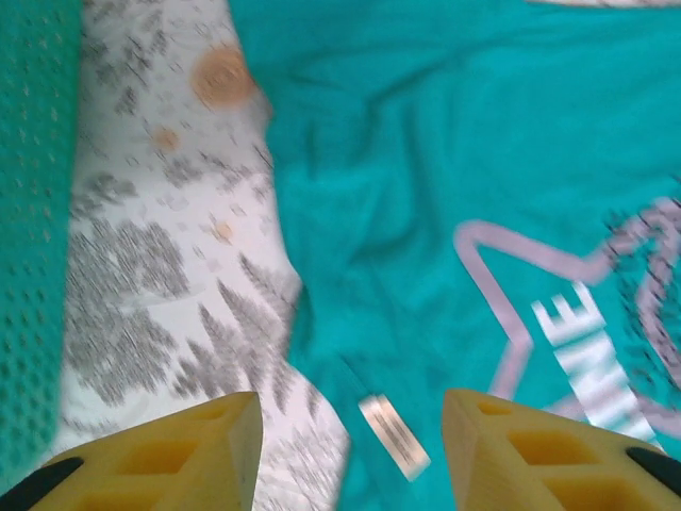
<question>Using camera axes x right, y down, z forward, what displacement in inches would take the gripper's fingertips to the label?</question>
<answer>(1.0, 2.5, 5.6)</answer>
